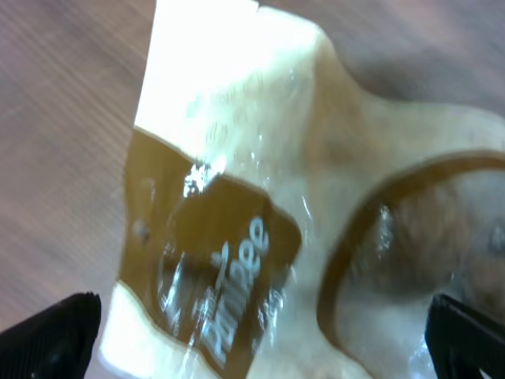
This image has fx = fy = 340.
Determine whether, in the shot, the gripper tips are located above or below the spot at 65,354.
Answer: The gripper tips appear above the spot at 65,354 in the shot.
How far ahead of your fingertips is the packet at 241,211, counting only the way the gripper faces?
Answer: 34 millimeters ahead.
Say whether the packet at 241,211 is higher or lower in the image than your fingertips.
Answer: In the image, the packet at 241,211 appears higher than the fingertips.
